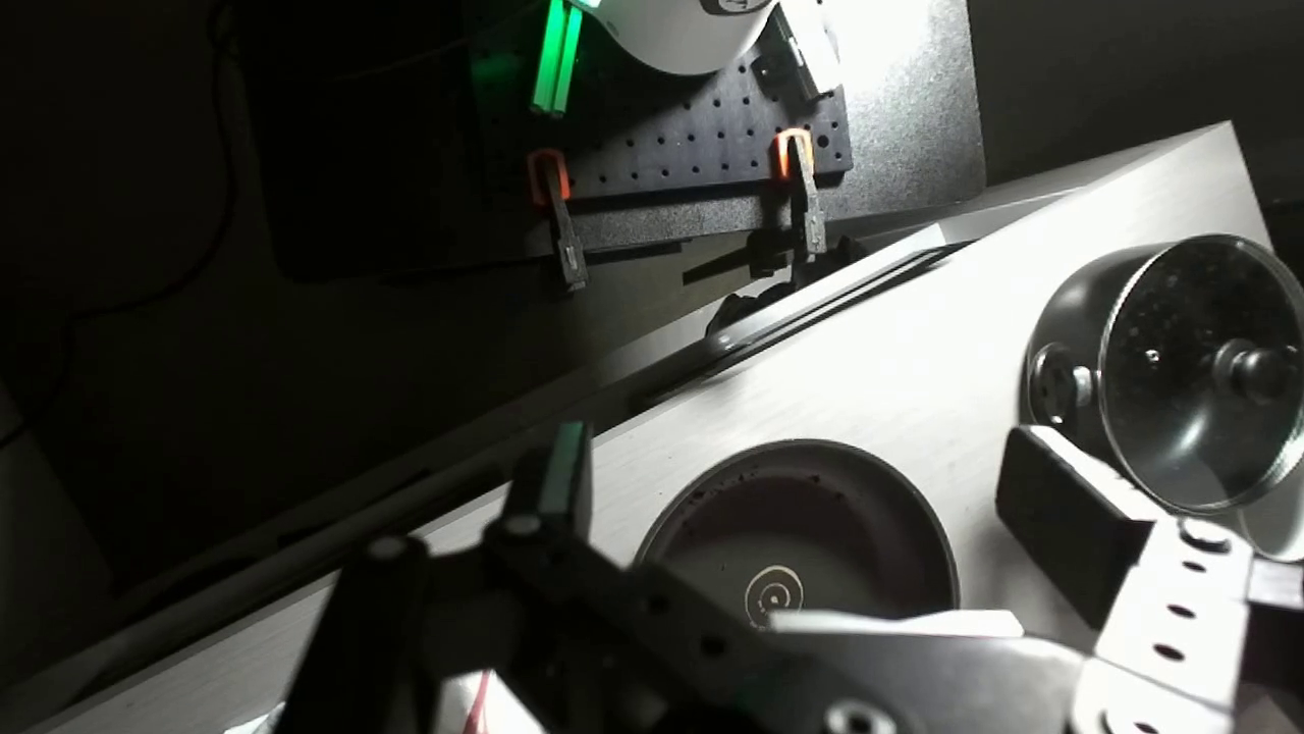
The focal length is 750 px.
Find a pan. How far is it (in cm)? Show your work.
Location: (865, 551)
Endpoints: (643, 540), (937, 524)
Apparent size = √((937 − 643)² + (540 − 524)²) = 294 px
Real size ≈ 24.9 cm
Depth = focal length × real size / apparent size = 750 × 24.9 / 294 = 63.5 cm
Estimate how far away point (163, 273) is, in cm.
138.6
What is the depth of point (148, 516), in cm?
138.8
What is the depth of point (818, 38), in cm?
60.4
